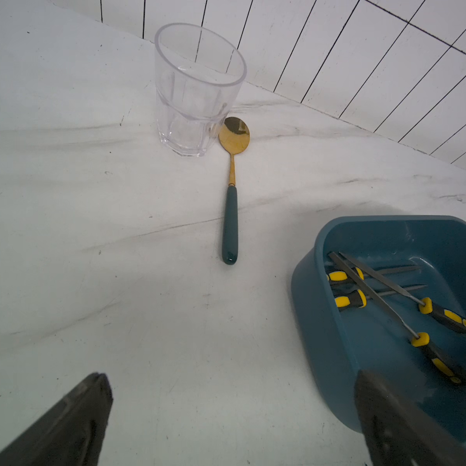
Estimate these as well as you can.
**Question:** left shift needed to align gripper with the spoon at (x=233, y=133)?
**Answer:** no

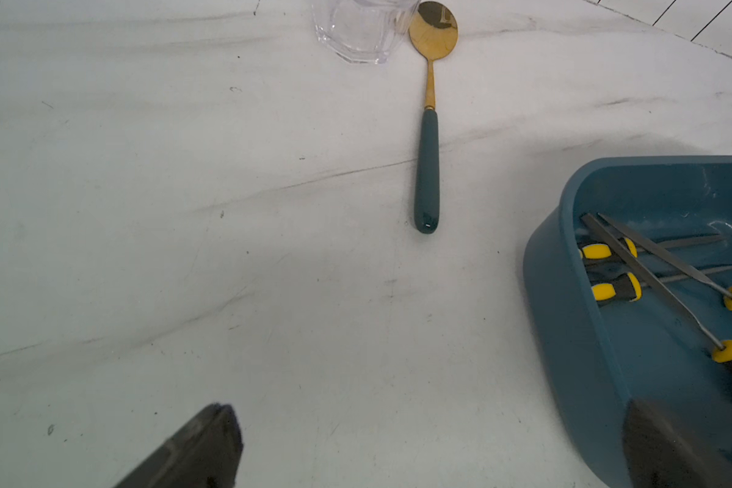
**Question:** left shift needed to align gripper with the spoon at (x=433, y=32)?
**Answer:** no

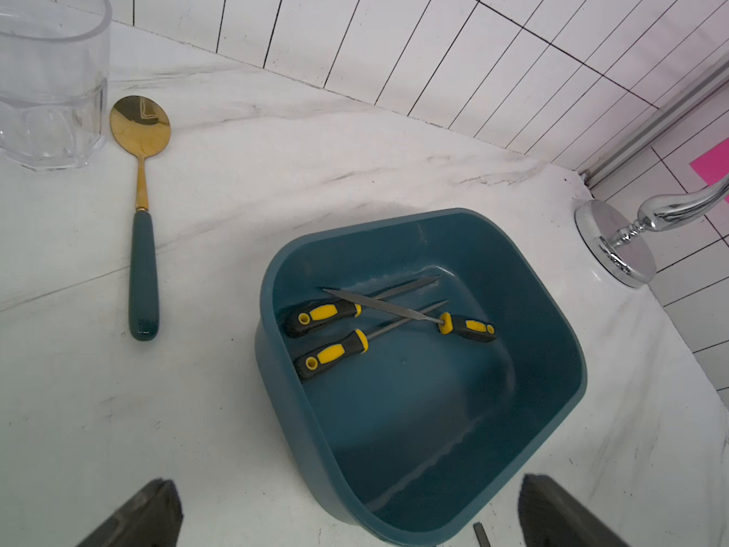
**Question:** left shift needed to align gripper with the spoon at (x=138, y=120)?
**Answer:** yes

